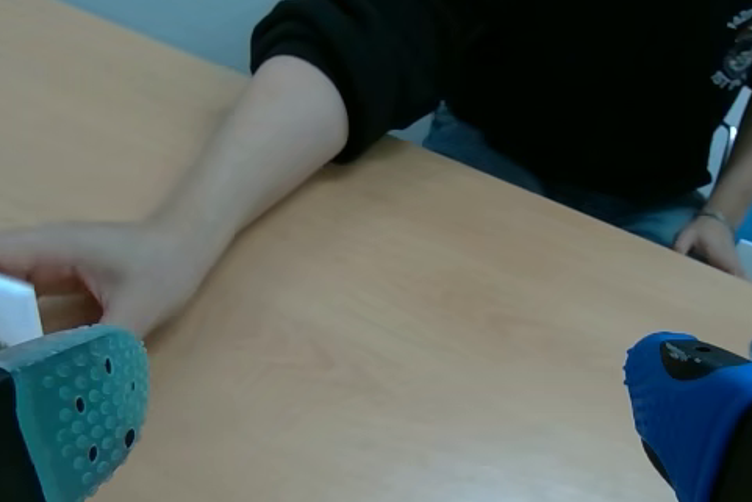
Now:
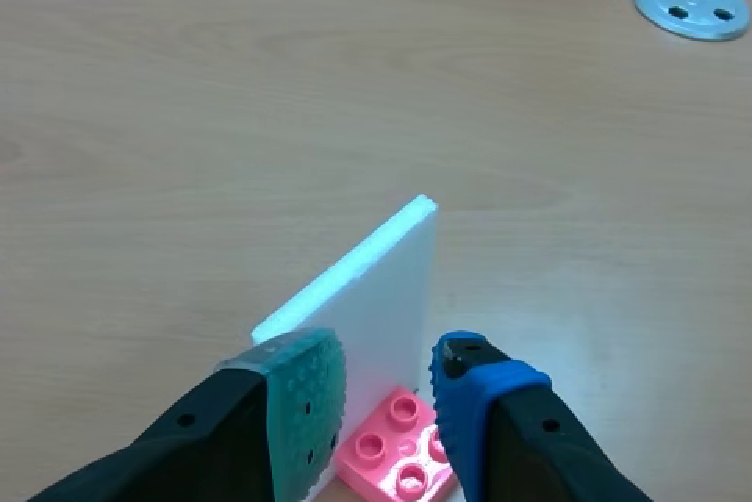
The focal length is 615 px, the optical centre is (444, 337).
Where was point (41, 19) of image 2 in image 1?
[361, 259]
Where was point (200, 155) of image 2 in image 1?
[445, 398]
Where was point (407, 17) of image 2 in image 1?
[593, 325]
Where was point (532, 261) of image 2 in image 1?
out of view
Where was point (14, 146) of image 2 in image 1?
[335, 355]
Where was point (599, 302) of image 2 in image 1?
out of view
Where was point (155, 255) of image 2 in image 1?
[409, 466]
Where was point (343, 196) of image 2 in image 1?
[529, 459]
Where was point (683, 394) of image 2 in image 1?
out of view
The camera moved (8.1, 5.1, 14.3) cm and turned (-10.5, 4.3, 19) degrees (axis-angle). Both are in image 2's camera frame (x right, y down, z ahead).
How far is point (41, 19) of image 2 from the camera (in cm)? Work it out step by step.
In image 1: (361, 259)
Lens distortion: too large to triangulate
Depth ≈ 31.5 cm
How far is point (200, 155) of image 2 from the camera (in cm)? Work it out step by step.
In image 1: (445, 398)
Lens distortion: small
With the camera's turn undone = (445, 398) rotated by (10.5, -4.3, -19) degrees = (401, 291)
Parallax in x = 401 − 200 = 201 px
Pixels from centre = 401 − 444 = -43 px
Depth = (focal length × move right − pixels from centre × move ahead) ÷ parallax = (615 × 8.1 − (-43) × 14.3) ÷ 201 = (4981.5 − (-614.9)) ÷ 201 = 5596.4 ÷ 201 = 27.8 cm
